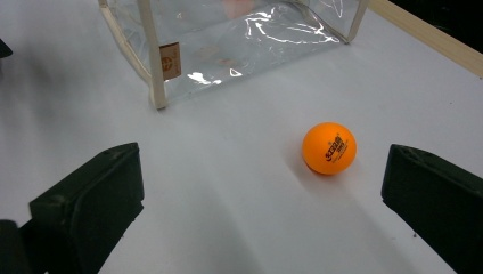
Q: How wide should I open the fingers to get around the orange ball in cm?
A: 3.8
